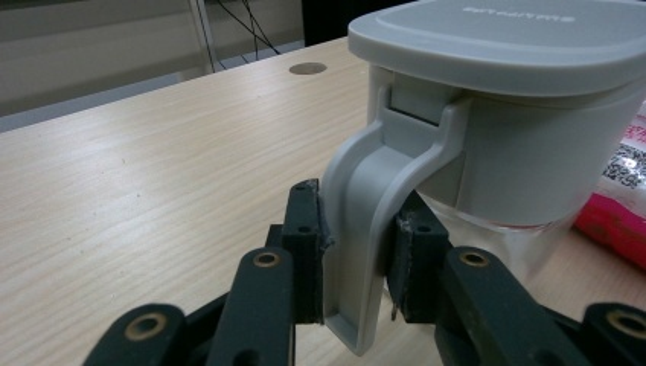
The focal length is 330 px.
The distance from the camera to the container at (526,130) is seven centimetres.
The distance from the camera to the grey handle at (357,200) is eight centimetres.
The z-distance from the camera to the spot at pixel (438,237) is seven centimetres.
Between the spot at pixel (189,307) and the spot at pixel (424,60), the object deeper in the scene is the spot at pixel (189,307).
Relative to the camera, the spot at pixel (47,188) sits at a depth of twenty-four centimetres.
The spot at pixel (271,256) sits seven centimetres from the camera.
The camera is separated from the spot at pixel (171,95) by thirty-eight centimetres.
